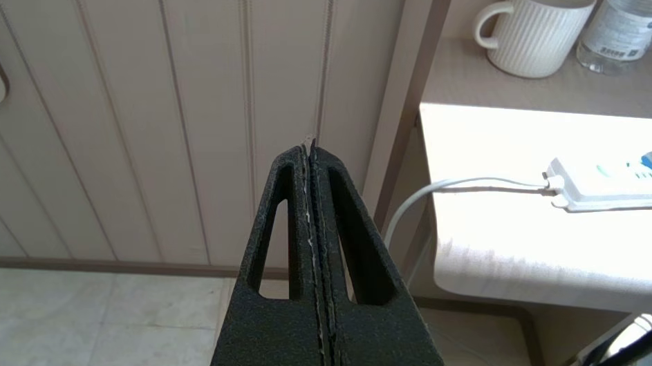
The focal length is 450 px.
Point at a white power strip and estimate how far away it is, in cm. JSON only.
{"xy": [608, 184], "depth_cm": 40.6}
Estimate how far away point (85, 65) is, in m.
0.72
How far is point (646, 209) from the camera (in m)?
0.42
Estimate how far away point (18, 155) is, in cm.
88.0
